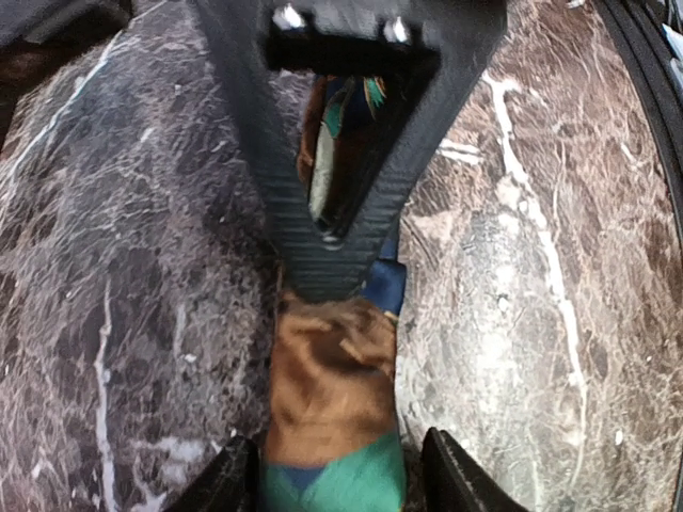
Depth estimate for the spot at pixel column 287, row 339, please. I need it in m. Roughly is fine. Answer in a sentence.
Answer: Measured from the camera, the spot at pixel column 287, row 339 is 0.08 meters away.
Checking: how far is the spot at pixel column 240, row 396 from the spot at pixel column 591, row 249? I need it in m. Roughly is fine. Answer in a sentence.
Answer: The segment joining the spot at pixel column 240, row 396 and the spot at pixel column 591, row 249 has a length of 0.14 meters.
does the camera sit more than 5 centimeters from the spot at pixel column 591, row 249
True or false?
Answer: true
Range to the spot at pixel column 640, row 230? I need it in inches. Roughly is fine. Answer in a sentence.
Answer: The spot at pixel column 640, row 230 has a depth from the camera of 5 inches.
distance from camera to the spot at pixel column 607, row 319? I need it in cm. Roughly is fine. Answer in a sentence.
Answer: Looking through the camera, the spot at pixel column 607, row 319 is about 11 centimeters away.
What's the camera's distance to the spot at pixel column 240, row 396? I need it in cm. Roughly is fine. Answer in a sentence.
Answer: The spot at pixel column 240, row 396 has a depth from the camera of 11 centimeters.
